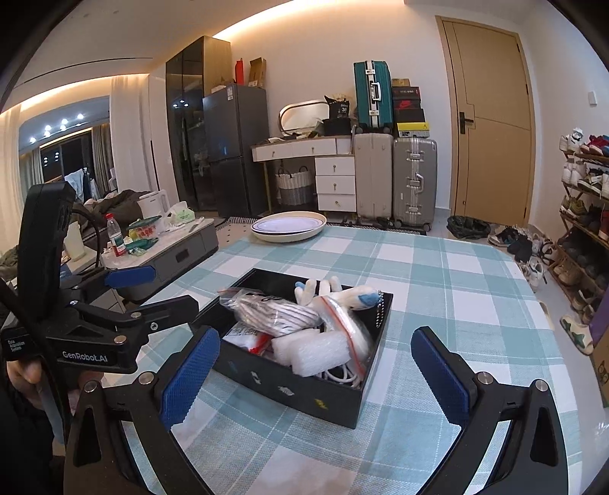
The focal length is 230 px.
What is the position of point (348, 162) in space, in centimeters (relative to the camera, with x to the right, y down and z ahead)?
(26.2, -81.3, 174.9)

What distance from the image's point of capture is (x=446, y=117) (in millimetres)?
1578

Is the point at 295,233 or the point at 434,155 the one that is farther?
the point at 434,155

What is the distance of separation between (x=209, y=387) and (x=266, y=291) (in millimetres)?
143

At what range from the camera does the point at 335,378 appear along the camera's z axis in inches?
6.82

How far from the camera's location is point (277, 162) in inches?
90.31

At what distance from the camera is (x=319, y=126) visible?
1725 mm

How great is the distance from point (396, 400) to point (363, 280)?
22.5 cm

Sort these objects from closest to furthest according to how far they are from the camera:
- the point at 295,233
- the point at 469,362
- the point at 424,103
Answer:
the point at 469,362
the point at 295,233
the point at 424,103

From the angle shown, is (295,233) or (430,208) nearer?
(295,233)

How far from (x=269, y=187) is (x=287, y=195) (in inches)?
13.62

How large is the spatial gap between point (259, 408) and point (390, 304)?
0.540ft

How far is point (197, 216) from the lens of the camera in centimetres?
266.0

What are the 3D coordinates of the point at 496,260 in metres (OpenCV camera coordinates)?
(0.402, -0.007, 0.408)

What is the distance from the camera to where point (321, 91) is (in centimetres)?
187.6

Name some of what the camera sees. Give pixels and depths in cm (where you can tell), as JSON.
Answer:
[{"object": "grey side table", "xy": [171, 251], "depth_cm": 89.1}, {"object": "black open box", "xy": [289, 388], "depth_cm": 17.3}, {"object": "cream oval plate", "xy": [288, 228]}]

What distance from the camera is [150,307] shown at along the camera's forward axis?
0.118 meters

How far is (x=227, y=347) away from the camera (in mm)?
184
